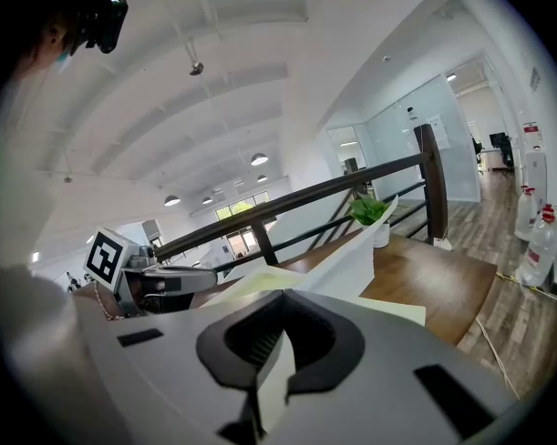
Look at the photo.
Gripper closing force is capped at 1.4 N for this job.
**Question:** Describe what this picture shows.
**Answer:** A tilted wide-angle view from a gripper shows its dark jaws at a sheet of paper over a brown table, with a potted plant, a dark railing, another device bearing a square black-and-white marker, and a bright white-walled interior beyond.

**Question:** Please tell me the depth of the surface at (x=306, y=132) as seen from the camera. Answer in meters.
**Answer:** Approx. 2.93 m.

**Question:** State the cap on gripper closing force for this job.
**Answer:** 1.4 N

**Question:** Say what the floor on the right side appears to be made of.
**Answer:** Wood or wood-look planks

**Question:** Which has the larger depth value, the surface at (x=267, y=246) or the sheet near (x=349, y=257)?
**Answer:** The surface at (x=267, y=246).

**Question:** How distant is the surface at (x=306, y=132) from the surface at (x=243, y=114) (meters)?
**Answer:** Approx. 1.81 m.

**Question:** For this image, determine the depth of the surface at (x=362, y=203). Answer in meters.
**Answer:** Approx. 0.44 m.

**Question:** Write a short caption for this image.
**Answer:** A gripper handles paper at a wooden table in a bright indoor space.

